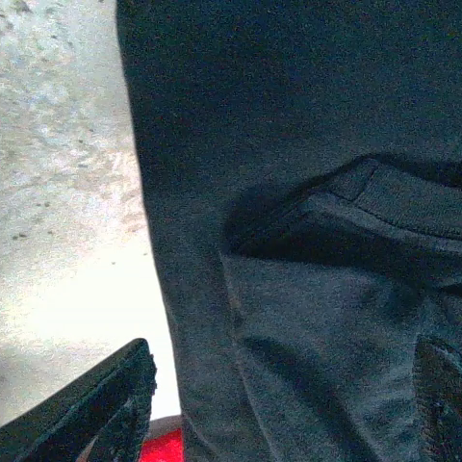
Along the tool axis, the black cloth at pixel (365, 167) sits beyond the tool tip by 7.3 cm.
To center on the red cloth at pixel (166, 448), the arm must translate left.
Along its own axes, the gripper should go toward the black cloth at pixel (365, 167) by 3.2 cm right and 2.6 cm up.
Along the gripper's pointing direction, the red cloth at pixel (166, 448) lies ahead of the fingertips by 4.5 cm.
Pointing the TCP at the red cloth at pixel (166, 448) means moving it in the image down.
